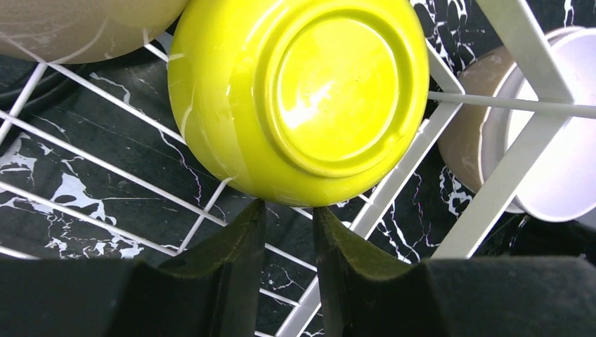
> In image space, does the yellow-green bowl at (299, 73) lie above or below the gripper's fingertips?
above
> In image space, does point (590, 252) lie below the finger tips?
yes
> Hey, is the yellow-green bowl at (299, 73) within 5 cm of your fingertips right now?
no
